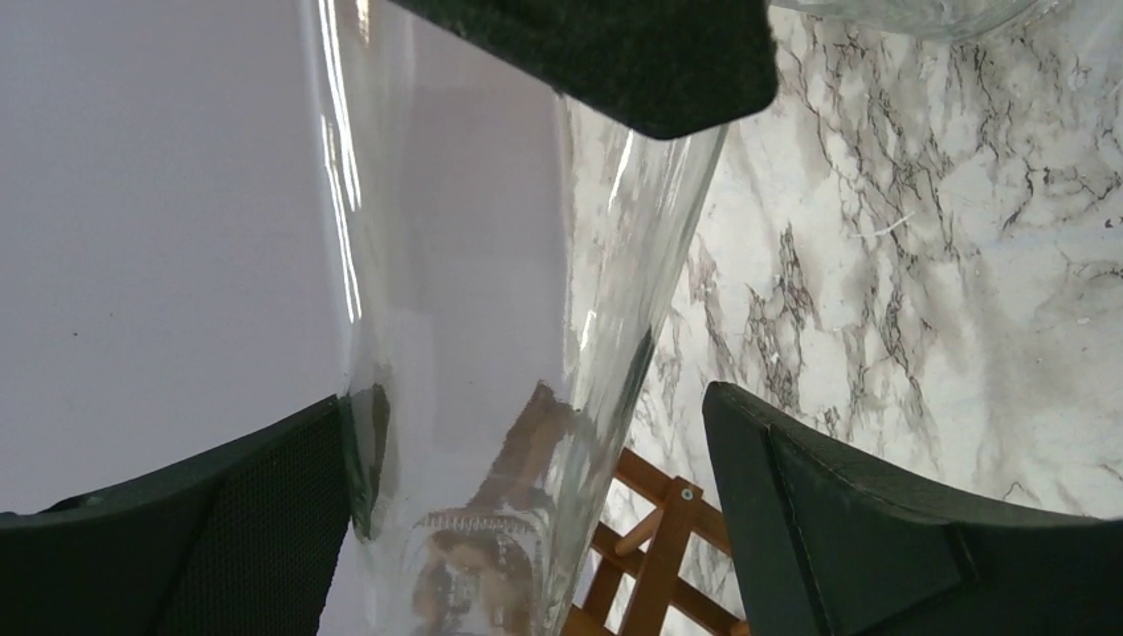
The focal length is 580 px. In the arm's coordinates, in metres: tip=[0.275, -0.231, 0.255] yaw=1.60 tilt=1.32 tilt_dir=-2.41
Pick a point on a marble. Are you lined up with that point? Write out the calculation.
Marble: pixel (898, 292)
Where the gripper would land, going straight down: (1075, 361)
Error right in the image ≈ -0.081 m
Error up in the image ≈ 0.030 m
Image right, in the arm's axes = (cos(yaw), sin(yaw)) = (cos(1.60), sin(1.60)) = (-0.029, 1.000)
Image up, in the arm's axes = (-sin(yaw), cos(yaw)) = (-1.000, -0.029)
Move = error right × image right + error up × image up = -0.081 × (-0.029, 1.000) + 0.030 × (-1.000, -0.029) = (-0.028, -0.082) m
New position = tip + move = (0.275, -0.231) + (-0.028, -0.082) = (0.247, -0.313) m
Length of the move = √((-0.028)² + (-0.082)²) = 0.087 m
Lined up (within 0.02 m)? 0.087 ≥ 0.02, so no
